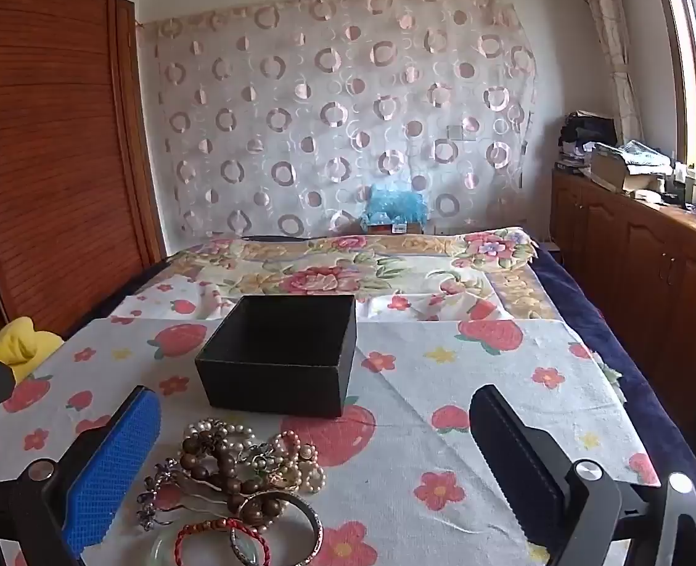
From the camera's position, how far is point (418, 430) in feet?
0.967

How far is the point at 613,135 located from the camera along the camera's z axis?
5.245 feet

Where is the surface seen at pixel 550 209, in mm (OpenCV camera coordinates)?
(1253, -445, 2077)

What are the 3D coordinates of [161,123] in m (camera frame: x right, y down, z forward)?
(-1.162, -1.021, 2.040)

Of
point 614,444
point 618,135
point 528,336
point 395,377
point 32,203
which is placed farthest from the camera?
point 618,135

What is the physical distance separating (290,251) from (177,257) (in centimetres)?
46.1

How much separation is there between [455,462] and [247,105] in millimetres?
2188

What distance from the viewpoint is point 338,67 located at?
1880 millimetres

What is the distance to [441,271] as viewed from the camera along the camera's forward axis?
1.265 metres

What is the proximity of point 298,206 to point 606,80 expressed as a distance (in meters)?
2.137

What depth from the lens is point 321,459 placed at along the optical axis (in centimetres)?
27.3

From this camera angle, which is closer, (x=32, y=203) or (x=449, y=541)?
(x=449, y=541)

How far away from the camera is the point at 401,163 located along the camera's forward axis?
2105mm

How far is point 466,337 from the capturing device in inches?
16.28

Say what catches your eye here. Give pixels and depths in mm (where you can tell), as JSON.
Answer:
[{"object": "cotton tablecloth", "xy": [410, 449], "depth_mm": 277}, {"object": "square cardboard box", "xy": [279, 355]}]

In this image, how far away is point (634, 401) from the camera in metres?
0.630

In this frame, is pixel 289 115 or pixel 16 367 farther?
pixel 289 115

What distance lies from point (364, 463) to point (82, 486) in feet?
0.790
